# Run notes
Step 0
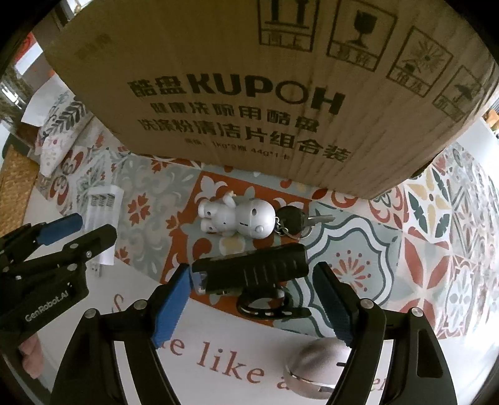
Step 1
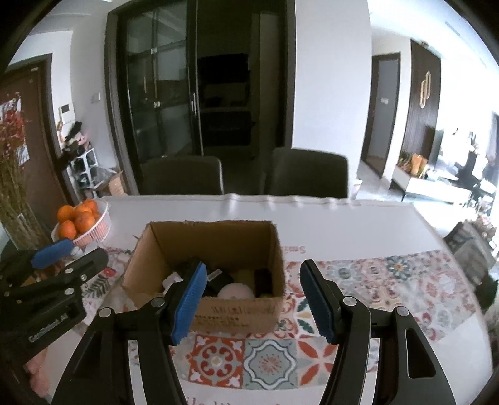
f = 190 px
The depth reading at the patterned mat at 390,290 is 35.1 cm.
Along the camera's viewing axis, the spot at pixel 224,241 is 35.1 cm out.
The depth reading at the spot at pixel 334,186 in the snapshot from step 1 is 79.6 cm.
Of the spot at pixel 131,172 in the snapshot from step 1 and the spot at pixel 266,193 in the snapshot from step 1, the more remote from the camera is the spot at pixel 131,172 in the snapshot from step 1.
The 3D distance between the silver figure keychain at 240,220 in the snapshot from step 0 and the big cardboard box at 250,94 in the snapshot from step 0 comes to 7.4 cm.
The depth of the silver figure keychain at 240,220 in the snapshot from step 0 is 12.0 cm.
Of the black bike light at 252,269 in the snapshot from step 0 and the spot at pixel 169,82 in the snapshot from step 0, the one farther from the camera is the black bike light at 252,269 in the snapshot from step 0.
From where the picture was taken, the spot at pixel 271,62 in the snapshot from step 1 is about 115.1 cm away.
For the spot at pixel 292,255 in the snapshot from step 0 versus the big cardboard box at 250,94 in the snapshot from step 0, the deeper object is the spot at pixel 292,255 in the snapshot from step 0.
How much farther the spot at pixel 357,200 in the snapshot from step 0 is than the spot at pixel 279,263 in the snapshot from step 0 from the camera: 3.9 cm.
